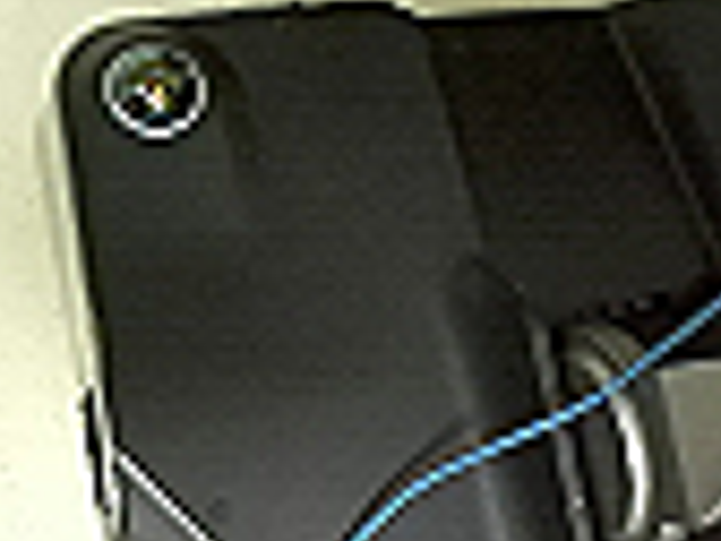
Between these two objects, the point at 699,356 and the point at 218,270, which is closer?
the point at 699,356

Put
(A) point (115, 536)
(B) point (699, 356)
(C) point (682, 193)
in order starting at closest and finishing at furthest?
(B) point (699, 356), (A) point (115, 536), (C) point (682, 193)

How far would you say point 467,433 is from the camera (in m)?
0.425

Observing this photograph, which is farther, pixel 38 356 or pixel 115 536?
pixel 38 356

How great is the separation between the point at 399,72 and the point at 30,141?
383 mm

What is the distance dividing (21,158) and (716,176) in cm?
57.0

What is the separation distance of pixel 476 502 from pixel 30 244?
0.465 metres

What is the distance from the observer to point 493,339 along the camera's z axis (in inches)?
16.72

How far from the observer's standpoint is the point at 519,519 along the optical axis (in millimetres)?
404

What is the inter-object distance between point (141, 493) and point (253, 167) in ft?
0.601

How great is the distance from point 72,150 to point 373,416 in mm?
215

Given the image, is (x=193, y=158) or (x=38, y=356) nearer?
(x=193, y=158)

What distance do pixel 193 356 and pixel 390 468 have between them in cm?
11.9

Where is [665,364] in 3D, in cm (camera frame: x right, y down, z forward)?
(13.9, 4.3, 34.4)

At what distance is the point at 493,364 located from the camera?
0.423m

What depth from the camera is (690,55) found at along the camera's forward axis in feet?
1.781

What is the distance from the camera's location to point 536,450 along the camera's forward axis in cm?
39.8

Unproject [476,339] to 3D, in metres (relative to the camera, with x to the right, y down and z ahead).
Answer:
(0.065, 0.038, 0.431)

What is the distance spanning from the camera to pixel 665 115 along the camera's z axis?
55.1cm

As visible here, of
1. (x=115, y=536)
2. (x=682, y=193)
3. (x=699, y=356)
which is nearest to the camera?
(x=699, y=356)

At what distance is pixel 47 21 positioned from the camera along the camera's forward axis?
735 mm

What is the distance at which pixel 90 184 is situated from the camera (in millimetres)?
436

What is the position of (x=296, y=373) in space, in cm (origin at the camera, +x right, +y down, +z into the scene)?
(-3.3, 5.5, 42.7)
